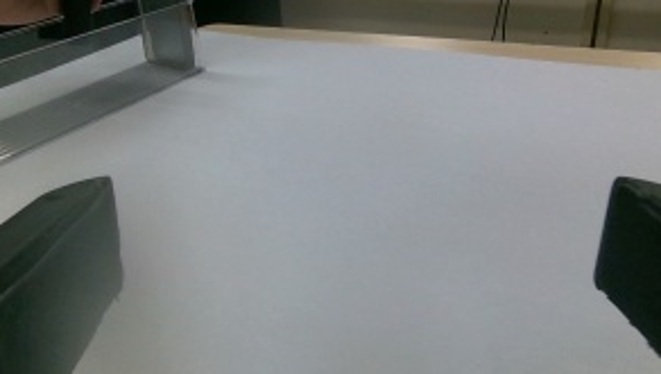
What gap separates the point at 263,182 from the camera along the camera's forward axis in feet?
1.00

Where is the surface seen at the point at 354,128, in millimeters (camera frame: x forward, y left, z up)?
(354, -17, 43)

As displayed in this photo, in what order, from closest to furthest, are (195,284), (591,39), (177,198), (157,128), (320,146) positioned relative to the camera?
(195,284) < (177,198) < (320,146) < (157,128) < (591,39)

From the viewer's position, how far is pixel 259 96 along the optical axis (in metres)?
0.43

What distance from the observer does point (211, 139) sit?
1.200ft

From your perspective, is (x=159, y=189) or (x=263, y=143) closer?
(x=159, y=189)

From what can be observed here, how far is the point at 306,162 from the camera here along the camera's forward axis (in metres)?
0.32

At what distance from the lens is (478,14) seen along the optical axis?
58.72 inches

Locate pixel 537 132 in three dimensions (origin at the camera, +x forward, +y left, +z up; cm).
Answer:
(32.0, -13.3, 3.5)

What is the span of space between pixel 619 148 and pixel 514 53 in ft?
0.77

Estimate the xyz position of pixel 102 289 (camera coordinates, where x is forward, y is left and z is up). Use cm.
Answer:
(8.3, 3.9, -1.7)

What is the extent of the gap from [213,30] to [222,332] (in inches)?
23.05

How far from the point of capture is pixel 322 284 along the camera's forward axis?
0.23 metres

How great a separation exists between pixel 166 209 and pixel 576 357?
0.723 feet

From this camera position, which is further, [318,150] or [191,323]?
[318,150]

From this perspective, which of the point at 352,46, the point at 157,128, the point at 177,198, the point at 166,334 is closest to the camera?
the point at 166,334

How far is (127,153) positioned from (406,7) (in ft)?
4.63

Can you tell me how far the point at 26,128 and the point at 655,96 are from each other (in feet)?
1.52

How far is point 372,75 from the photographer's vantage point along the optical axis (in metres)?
0.44

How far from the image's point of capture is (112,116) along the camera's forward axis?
1.394ft

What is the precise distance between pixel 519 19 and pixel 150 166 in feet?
4.56

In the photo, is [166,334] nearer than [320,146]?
Yes

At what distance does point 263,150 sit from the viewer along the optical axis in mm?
340
